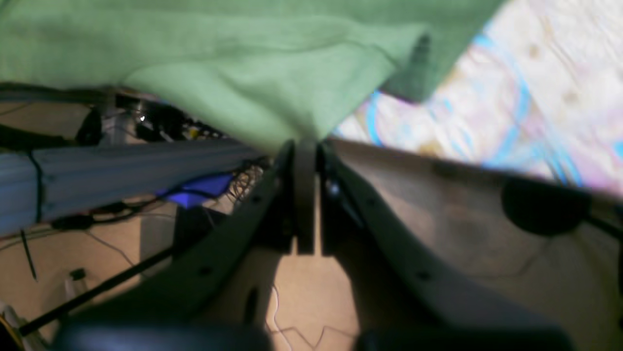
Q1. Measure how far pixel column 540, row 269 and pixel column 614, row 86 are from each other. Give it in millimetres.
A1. roughly 924 millimetres

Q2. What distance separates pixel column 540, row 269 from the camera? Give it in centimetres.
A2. roughly 81.1 centimetres

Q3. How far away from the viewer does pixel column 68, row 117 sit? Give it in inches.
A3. roughly 48.0 inches

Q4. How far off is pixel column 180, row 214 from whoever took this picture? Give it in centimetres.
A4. roughly 116.2 centimetres

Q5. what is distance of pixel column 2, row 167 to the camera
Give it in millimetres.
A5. roughly 251 millimetres

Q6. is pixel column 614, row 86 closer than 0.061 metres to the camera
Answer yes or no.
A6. no

